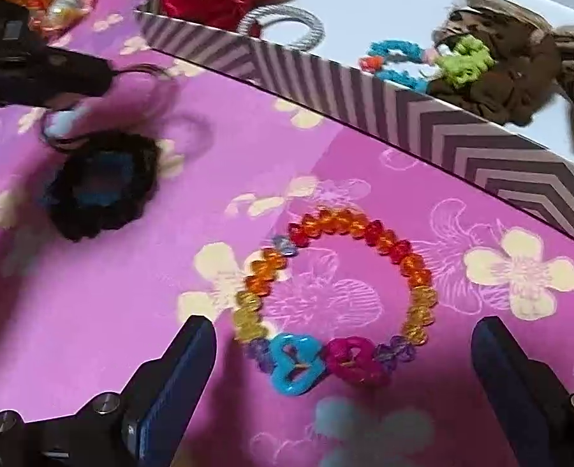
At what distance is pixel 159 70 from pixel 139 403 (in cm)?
24.7

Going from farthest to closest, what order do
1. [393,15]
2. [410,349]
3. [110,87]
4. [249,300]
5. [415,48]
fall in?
[393,15]
[415,48]
[110,87]
[249,300]
[410,349]

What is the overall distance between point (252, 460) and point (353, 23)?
254 mm

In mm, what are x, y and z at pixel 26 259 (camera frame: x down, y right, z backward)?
(16, -149, -187)

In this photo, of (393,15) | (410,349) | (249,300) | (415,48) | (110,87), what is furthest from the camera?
(393,15)

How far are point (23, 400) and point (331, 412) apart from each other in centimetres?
14.2

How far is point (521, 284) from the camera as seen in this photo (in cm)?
12.4

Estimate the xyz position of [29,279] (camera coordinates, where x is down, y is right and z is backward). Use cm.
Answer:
(2.6, -14.0, -17.9)

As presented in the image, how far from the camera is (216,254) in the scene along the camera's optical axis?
0.16m

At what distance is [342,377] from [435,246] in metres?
0.06

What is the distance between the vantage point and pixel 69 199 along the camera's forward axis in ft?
0.61

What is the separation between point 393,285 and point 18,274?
196 millimetres

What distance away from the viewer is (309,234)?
0.511 ft

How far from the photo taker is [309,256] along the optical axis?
0.494ft

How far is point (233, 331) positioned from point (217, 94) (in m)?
0.15

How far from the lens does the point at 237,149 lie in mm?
192

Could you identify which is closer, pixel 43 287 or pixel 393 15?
pixel 43 287

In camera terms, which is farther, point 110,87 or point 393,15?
point 393,15

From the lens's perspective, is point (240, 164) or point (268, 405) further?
point (240, 164)

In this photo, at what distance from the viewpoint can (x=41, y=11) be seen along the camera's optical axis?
39.3 centimetres

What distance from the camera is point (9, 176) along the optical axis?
240 mm

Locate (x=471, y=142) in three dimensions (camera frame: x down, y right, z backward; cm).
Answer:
(-3.3, 6.7, -13.0)

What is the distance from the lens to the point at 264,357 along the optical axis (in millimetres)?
132
